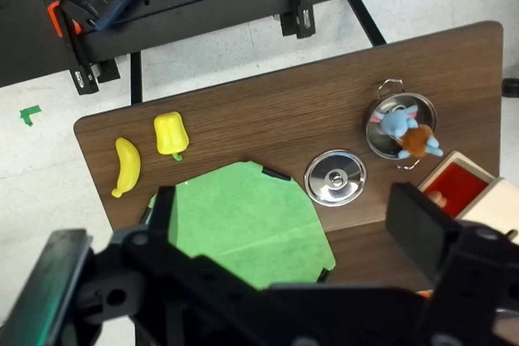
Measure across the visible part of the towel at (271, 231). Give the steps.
Real size ~ 29.3 cm
Edges: (176, 186), (335, 262)
Size in the image = sqrt((335 - 176)**2 + (262 - 186)**2) = 176 px
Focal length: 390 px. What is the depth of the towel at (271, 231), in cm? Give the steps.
Depth = focal length * real size / size in the image = 390 * 29.3 / 176 = 64.9 cm
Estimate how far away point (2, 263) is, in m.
1.524
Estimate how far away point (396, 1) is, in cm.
121.1
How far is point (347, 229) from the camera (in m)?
0.640
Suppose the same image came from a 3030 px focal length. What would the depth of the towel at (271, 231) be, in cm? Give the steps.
Depth = focal length * real size / size in the image = 3030 * 29.3 / 176 = 504.4 cm
